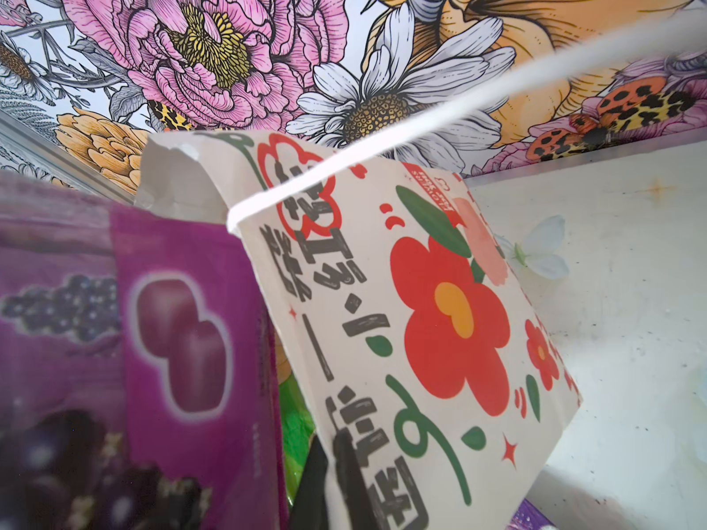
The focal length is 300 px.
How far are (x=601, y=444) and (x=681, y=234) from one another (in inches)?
8.66

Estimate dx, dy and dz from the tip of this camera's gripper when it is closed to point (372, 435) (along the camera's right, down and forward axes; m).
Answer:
(0.014, -0.004, 0.003)

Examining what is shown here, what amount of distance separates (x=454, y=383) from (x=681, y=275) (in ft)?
1.119

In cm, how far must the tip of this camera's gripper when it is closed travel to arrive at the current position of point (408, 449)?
2.9

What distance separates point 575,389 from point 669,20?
33.2 cm

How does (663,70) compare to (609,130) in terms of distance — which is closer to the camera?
(663,70)

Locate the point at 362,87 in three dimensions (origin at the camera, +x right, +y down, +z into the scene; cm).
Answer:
(0.9, -21.0, 39.0)

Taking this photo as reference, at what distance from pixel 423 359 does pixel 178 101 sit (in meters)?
0.510

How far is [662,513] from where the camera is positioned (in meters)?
0.257

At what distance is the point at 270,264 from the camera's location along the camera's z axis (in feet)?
0.307

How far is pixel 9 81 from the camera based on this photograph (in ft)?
1.476

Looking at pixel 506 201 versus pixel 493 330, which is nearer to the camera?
pixel 493 330

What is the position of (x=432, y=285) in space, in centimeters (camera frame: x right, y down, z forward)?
(3.9, 1.0, 15.4)

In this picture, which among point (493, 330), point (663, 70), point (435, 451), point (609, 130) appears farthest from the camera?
point (609, 130)

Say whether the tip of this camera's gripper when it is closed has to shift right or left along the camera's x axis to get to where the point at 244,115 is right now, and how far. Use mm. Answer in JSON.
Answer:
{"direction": "left", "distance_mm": 159}

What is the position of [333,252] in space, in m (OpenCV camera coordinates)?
(-0.008, -0.004, 0.118)

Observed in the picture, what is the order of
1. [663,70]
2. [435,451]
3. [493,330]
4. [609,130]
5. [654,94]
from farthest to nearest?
[609,130]
[654,94]
[663,70]
[493,330]
[435,451]

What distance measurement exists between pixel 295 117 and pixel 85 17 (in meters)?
0.271

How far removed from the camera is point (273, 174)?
0.114 meters

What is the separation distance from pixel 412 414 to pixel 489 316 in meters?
0.089

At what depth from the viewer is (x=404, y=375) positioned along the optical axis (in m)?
0.114

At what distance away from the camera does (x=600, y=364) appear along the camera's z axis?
316 mm

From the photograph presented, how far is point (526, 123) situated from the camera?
41.0cm

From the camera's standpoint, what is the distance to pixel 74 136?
0.539 m

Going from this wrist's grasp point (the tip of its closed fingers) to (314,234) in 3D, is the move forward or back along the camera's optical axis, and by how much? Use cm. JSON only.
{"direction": "forward", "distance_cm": 2.4}

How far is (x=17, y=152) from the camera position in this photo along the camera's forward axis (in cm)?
53.5

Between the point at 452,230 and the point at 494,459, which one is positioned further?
the point at 452,230
